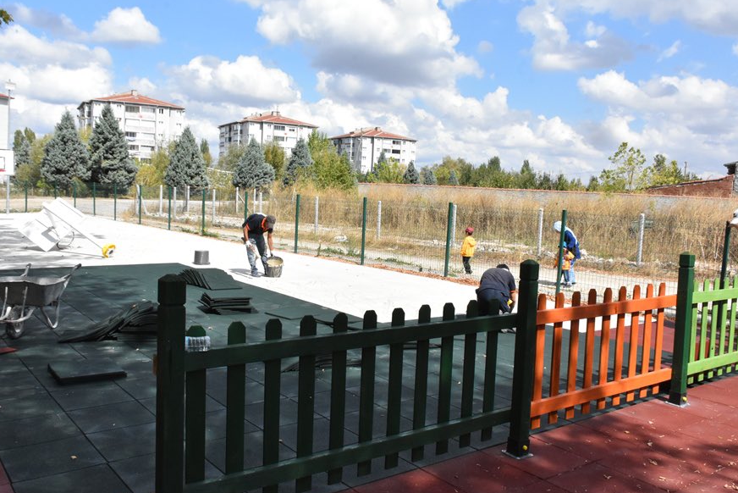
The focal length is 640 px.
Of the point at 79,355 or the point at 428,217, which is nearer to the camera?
the point at 79,355

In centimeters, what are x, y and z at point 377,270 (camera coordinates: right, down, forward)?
(20, 61, 1591)

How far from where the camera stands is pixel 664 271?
50.4 feet

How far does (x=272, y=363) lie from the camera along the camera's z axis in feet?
10.4

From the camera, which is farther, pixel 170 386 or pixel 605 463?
pixel 605 463

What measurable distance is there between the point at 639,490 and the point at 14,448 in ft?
12.8

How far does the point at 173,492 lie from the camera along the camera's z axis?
282 cm

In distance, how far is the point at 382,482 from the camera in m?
3.73

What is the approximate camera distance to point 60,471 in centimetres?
372

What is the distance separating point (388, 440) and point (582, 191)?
29.6 m

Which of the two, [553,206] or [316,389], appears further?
[553,206]

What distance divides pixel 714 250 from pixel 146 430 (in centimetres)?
1386

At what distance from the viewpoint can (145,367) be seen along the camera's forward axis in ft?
19.9

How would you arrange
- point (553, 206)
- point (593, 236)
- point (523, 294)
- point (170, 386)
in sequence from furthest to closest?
1. point (553, 206)
2. point (593, 236)
3. point (523, 294)
4. point (170, 386)

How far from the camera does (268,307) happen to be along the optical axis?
9.90 m

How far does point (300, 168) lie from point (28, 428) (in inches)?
2586

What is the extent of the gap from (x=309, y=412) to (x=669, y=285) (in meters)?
13.5

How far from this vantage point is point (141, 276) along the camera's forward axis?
40.9ft

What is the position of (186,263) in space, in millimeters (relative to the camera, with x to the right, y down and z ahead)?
(-4482, 407, 15604)

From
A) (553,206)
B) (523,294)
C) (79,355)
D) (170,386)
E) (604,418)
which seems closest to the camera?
(170,386)

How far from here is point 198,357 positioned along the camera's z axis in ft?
9.26

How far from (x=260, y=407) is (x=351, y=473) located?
1385 mm

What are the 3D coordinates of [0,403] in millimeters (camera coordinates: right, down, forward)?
(-2847, 1213, 4875)
